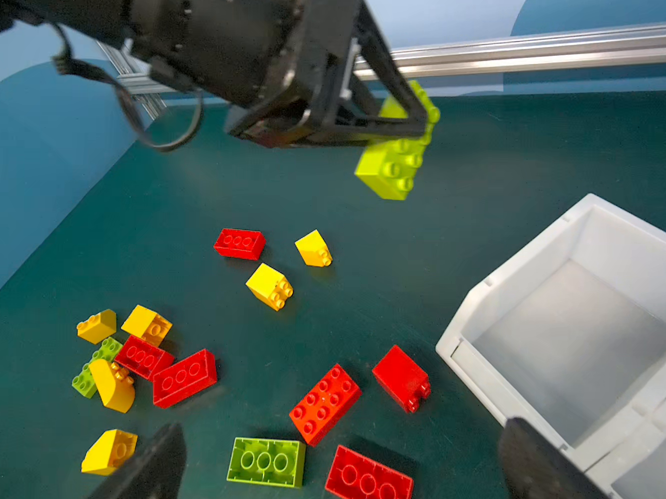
Query: If the upturned green lego at [266, 462] should be pushed away from the lime green lego at [393, 169], do the fingers go on its right or left side in the camera image?
A) left
B) right
Result: B)
Query: For which would a laser rangefinder at the camera measure a shorter light flight time: the lime green lego at [393, 169] or the upturned green lego at [266, 462]?
A) the upturned green lego
B) the lime green lego
Result: B)
Query: Scanning the photo from left to right, which object comes up first: the upturned green lego at [266, 462] or the lime green lego at [393, 169]?
A) the upturned green lego
B) the lime green lego
Result: A)
